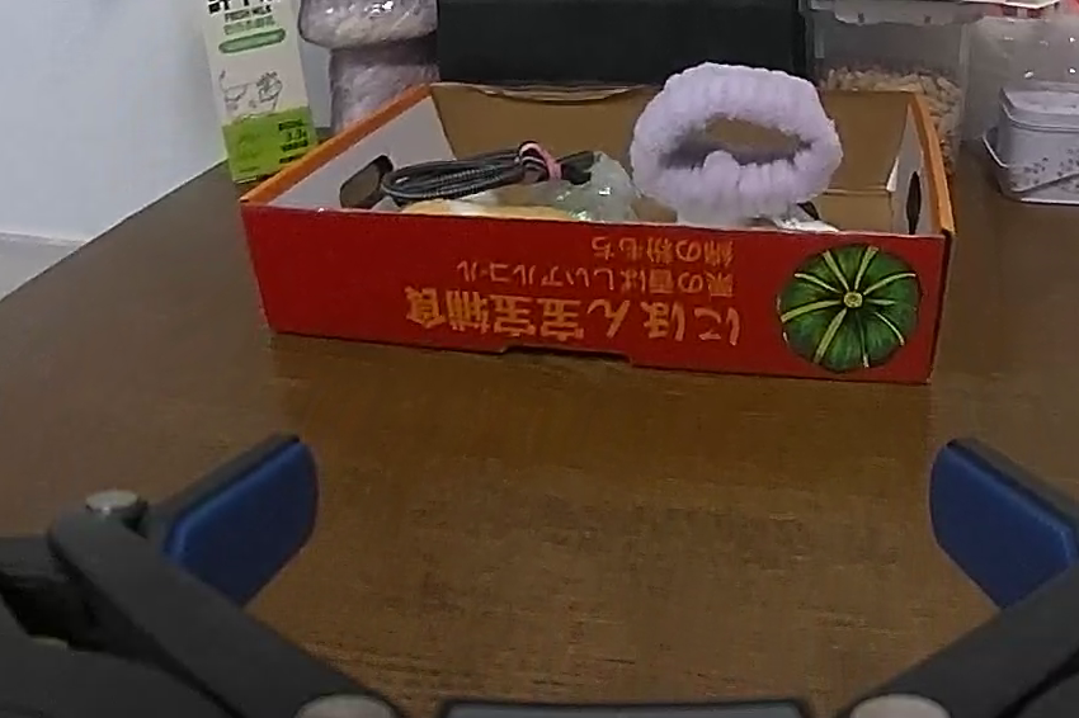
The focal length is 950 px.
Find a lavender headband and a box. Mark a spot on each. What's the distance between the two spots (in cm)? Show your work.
Lavender headband: at (720, 185), depth ≈ 42.4 cm
Box: at (1065, 146), depth ≈ 55.5 cm
Offset across the image ≈ 23.9 cm
Depth offset = 55.5 - 42.4 = 13.1 cm
Distance = √(offset across the image² + depth offset²) = √(23.9² + 13.1²) = 27.3 cm
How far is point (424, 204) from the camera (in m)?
0.464
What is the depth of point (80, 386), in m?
0.416
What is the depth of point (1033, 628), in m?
0.065
